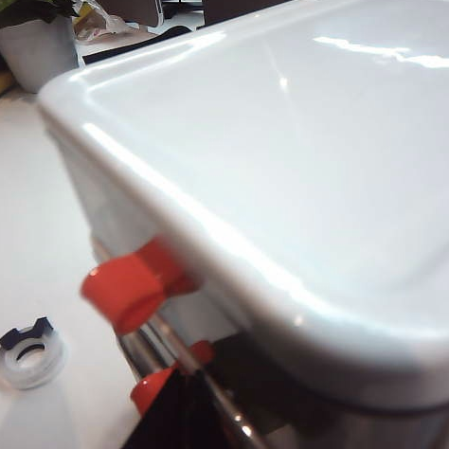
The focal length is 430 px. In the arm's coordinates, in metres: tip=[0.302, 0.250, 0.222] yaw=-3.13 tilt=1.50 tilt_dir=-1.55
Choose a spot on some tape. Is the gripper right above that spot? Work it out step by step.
Tape: at (30, 358)
Spot straight below the gripper: below the image
Error right in the image ≈ -0.169 m
Error up in the image ≈ 0.160 m
Image right, in the arm's axes = (cos(yaw), sin(yaw)) = (cos(-3.13), sin(-3.13)) = (-1.000, -0.012)
Image up, in the arm's axes = (-sin(yaw), cos(yaw)) = (0.012, -1.000)
Move = error right × image right + error up × image up = -0.169 × (-1.000, -0.012) + 0.160 × (0.012, -1.000) = (0.171, -0.158) m
New position = tip + move = (0.302, 0.250) + (0.171, -0.158) = (0.473, 0.092) m
Length of the move = √(0.171² + (-0.158)²) = 0.233 m
Lined up (within 0.02 m)? 0.233 ≥ 0.02, so no
